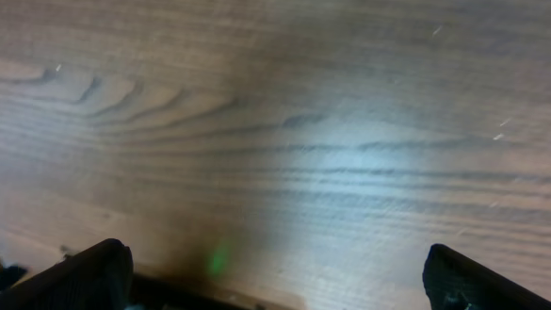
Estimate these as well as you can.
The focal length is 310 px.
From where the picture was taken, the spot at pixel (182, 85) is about 0.18m away.
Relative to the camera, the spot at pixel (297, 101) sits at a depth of 0.16m.
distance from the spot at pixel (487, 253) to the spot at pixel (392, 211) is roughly 0.06m
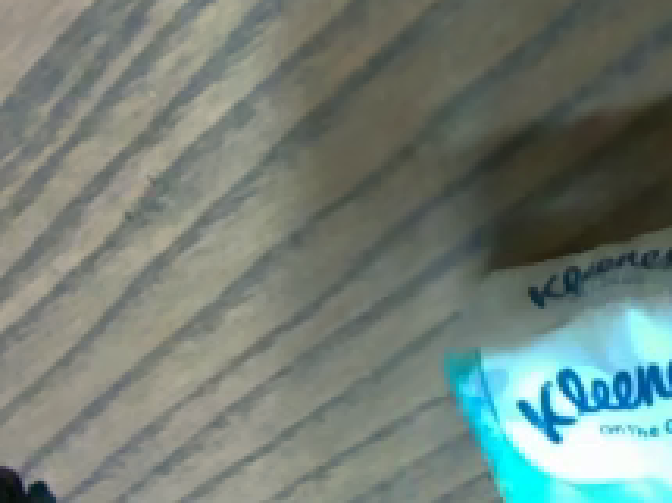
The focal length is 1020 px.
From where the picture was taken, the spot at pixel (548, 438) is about 0.13m away.
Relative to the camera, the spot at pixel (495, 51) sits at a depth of 0.14m.
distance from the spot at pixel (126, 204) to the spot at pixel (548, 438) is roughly 0.08m
